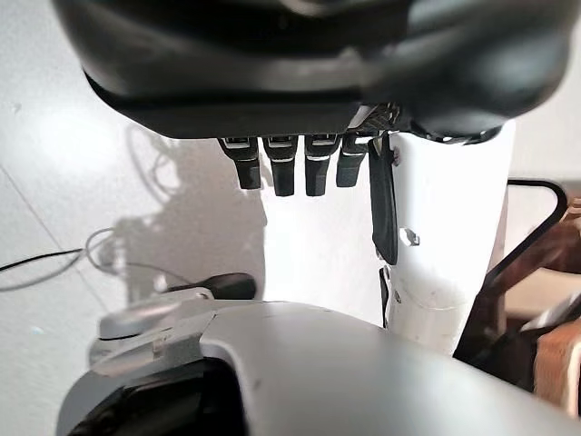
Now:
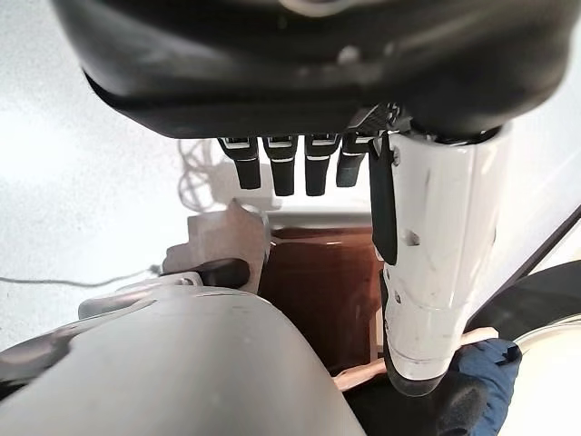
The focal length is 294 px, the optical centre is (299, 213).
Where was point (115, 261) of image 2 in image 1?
[299, 234]
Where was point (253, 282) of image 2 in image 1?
hidden
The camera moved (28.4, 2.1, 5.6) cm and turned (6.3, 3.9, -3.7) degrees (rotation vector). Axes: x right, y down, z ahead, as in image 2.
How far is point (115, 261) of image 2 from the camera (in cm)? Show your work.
Match in image 1: (299, 234)
Lens distortion: small
Without the rotation = (299, 234) rotated by (-6.3, -3.9, 3.7) degrees = (276, 266)
Disparity in x = 276 − 115 = 161 px
Pixels from centre = 276 − 299 = -23 px
Depth = (focal length × move right − pixels from centre × move ahead) / disparity = (294 × 28.4 − (-23) × 5.6) / 161 = (8349.6 − (-128.8)) / 161 = 8478.4 / 161 = 52.7 cm
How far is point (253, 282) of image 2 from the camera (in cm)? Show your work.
Match in image 1: hidden, so can't triangulate
Depth ≈ 58.8 cm
